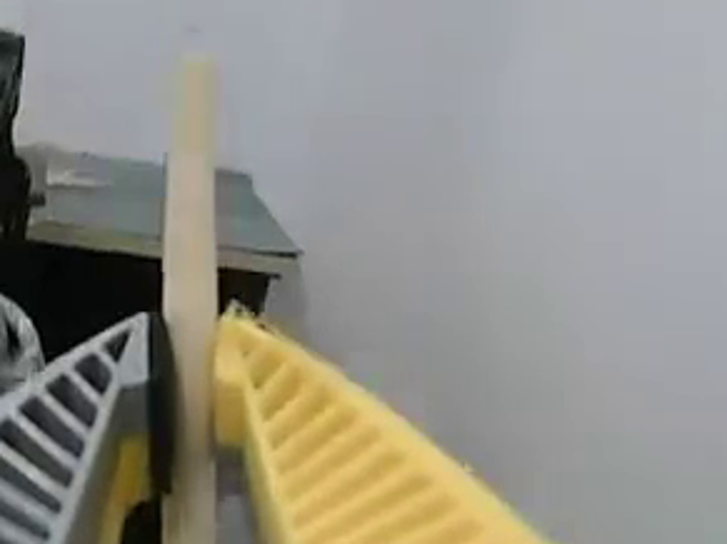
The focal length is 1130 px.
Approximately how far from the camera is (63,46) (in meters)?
1.896

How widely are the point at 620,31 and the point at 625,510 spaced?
51.2 cm

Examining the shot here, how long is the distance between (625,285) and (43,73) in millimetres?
1113

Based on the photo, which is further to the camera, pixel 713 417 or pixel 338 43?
pixel 338 43

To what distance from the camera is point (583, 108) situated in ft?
4.420

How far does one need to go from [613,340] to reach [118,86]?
103.1cm

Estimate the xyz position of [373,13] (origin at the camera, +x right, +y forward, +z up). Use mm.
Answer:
(20, 1918, 440)

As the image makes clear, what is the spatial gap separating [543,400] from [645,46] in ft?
1.395

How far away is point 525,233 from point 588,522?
13.93 inches

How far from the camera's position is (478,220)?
1.560m

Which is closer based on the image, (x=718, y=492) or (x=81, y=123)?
(x=718, y=492)

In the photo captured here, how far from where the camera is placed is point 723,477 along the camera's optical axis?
3.592 feet

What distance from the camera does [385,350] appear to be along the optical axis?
5.827ft

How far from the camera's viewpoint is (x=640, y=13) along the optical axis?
1.260 meters

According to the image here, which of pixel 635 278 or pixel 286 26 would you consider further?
pixel 286 26

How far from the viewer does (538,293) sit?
4.613 feet

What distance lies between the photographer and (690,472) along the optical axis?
113.6cm

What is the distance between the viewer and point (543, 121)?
142.9 cm

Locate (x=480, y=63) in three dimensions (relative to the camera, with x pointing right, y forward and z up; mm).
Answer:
(164, 1585, 290)

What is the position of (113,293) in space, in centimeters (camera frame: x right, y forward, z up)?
(-34.8, 157.2, -3.2)

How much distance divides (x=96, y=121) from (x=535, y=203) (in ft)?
2.836
